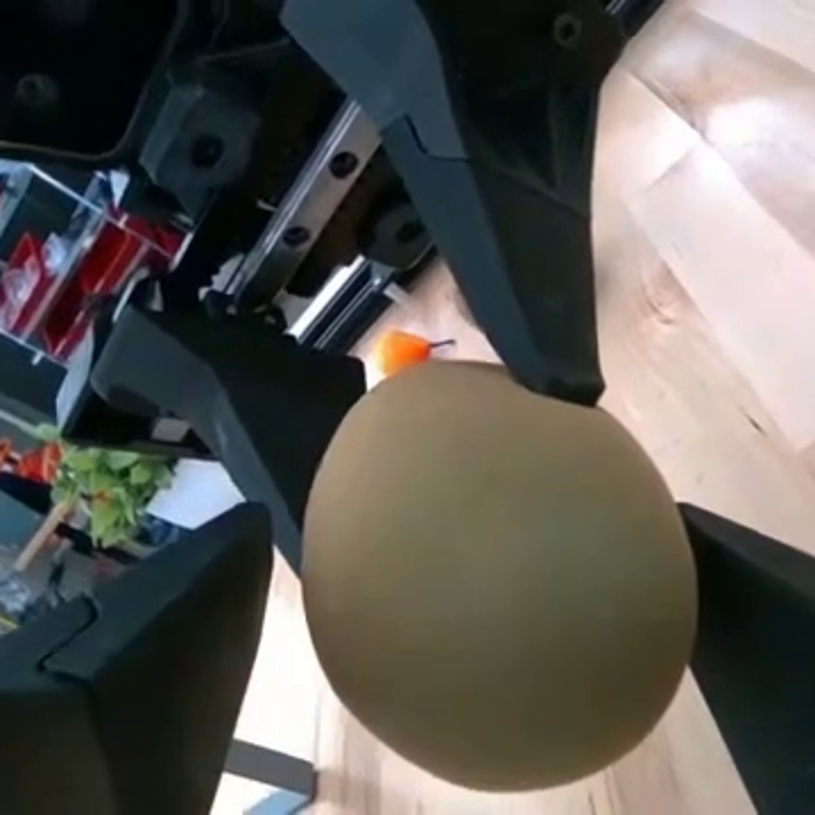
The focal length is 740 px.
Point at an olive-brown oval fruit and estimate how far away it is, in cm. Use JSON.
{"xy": [499, 578], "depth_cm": 7.8}
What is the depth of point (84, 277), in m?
4.845
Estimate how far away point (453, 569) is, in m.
0.079
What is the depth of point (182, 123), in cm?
14.7
